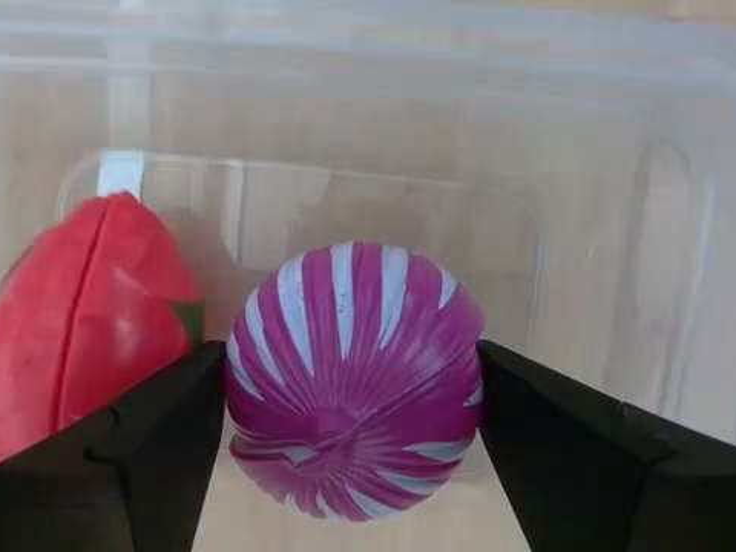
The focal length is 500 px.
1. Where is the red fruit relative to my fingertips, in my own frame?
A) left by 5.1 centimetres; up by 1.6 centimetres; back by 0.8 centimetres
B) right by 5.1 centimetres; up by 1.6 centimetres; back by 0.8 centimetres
A
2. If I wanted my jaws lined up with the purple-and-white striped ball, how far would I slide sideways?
left by 0.2 centimetres
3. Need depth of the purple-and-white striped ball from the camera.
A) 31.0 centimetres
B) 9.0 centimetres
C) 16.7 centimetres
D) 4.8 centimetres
B
